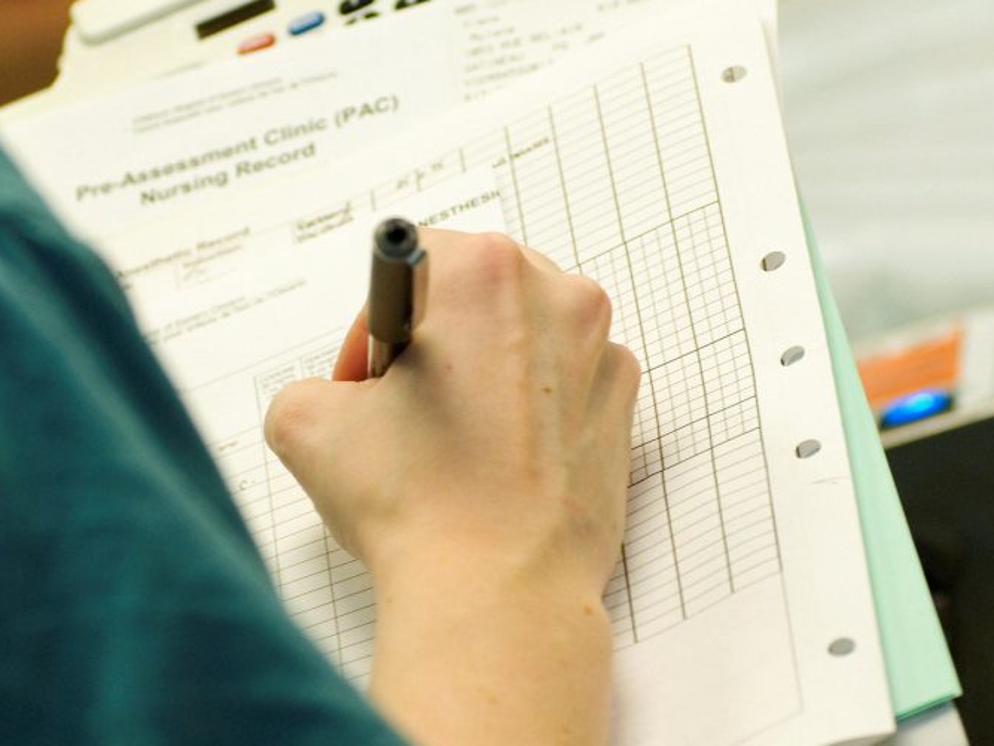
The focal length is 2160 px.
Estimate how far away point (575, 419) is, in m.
0.651
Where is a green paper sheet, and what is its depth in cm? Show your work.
Position in the image: (887, 538)
Endpoints: (802, 212), (927, 709)
Apparent size = sqrt((927 - 802)^2 + (709 - 212)^2) = 512 px
Real size ≈ 14.9 cm
Depth = focal length * real size / apparent size = 2160 * 14.9 / 512 = 62.9 cm
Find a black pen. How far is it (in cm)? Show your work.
Position in the image: (393, 292)
Endpoints: (383, 374), (403, 219)
Apparent size = sqrt((403 - 383)^2 + (374 - 219)^2) = 156 px
Real size ≈ 4.5 cm
Depth = focal length * real size / apparent size = 2160 * 4.5 / 156 = 62.3 cm
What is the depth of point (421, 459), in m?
0.641
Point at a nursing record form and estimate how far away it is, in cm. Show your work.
Position in the image: (691, 319)
Endpoints: (284, 69), (892, 727)
Apparent size = sqrt((892 - 284)^2 + (727 - 69)^2) = 896 px
Real size ≈ 29.4 cm
Depth = focal length * real size / apparent size = 2160 * 29.4 / 896 = 70.9 cm
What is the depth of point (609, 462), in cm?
65.6
